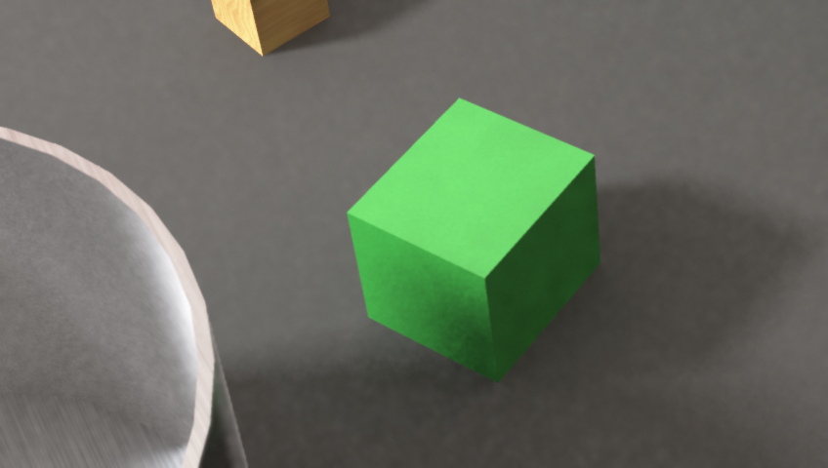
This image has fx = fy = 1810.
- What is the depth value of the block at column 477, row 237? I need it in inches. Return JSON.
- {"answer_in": 17}
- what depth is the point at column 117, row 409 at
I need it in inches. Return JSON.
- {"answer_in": 18}
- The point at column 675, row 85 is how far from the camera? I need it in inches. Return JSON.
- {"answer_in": 20}
